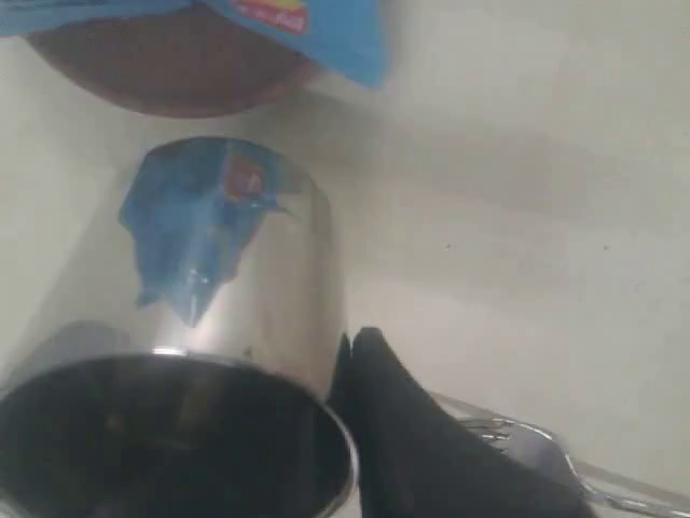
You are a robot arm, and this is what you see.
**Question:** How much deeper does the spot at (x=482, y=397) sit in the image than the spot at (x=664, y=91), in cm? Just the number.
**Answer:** 4.1

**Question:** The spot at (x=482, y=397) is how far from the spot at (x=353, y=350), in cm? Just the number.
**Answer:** 12.8

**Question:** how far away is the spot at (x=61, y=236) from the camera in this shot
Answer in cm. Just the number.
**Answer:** 24.3

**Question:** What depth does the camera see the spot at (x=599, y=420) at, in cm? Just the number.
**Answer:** 20.4

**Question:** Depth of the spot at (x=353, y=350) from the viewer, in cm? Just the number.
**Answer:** 10.4

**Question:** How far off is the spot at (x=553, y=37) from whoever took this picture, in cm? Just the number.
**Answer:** 17.4

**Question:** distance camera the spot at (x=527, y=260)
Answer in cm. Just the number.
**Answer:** 19.5

